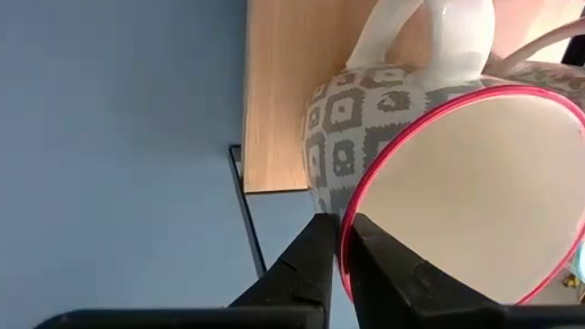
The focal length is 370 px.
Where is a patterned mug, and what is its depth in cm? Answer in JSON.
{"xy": [457, 174], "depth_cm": 12.2}
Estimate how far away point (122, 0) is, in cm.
17.5
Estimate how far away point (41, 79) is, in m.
0.179
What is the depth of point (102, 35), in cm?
17.9
